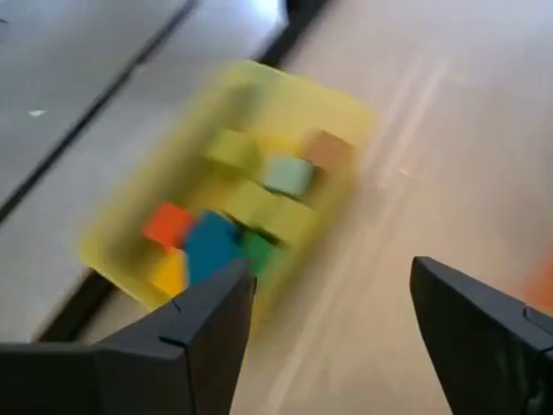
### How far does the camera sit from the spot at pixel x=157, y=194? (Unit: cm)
28.5 centimeters

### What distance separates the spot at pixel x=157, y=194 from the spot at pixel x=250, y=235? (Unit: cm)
8.2 centimeters

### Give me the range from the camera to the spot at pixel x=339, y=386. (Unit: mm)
232 millimeters

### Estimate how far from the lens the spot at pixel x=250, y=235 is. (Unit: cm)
26.0 centimeters

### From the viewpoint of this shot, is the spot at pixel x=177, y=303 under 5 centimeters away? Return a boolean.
false

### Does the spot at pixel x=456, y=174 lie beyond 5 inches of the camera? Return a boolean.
true

